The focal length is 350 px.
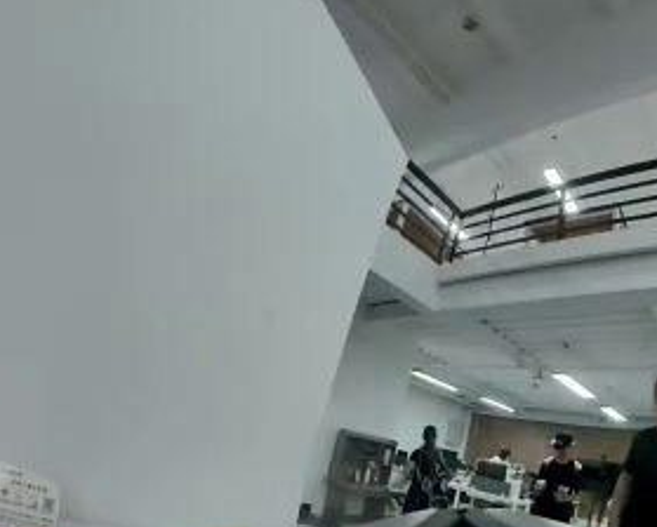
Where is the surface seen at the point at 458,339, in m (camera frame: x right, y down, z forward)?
(1.778, 1.057, 4.649)

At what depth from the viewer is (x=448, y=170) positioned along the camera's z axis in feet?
19.585

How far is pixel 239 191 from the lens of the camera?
944mm

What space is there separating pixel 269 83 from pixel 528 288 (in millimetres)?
2410

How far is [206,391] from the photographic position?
805 millimetres

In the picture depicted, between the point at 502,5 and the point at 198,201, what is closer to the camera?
the point at 198,201

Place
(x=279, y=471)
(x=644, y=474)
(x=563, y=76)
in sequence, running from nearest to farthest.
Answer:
(x=279, y=471) → (x=644, y=474) → (x=563, y=76)

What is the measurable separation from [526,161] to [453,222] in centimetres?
304.5

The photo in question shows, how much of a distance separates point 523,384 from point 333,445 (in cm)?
320.8

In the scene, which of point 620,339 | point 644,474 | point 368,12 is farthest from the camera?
point 368,12

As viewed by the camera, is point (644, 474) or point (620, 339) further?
point (620, 339)

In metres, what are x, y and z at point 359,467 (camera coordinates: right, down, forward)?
(0.250, 2.443, 3.888)

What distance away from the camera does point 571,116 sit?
3.454 m

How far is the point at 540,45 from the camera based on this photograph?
3976 millimetres

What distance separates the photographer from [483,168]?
6040 mm

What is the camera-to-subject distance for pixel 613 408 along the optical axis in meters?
4.481

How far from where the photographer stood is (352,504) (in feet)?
11.485

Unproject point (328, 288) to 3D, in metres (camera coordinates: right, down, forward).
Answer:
(-0.002, 0.069, 1.036)

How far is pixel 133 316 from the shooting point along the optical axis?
2.500 feet

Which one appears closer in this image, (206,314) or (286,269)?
(206,314)

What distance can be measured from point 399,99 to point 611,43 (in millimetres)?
3352

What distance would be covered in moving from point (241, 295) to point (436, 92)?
18.495ft

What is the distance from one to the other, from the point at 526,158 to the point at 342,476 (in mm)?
5940
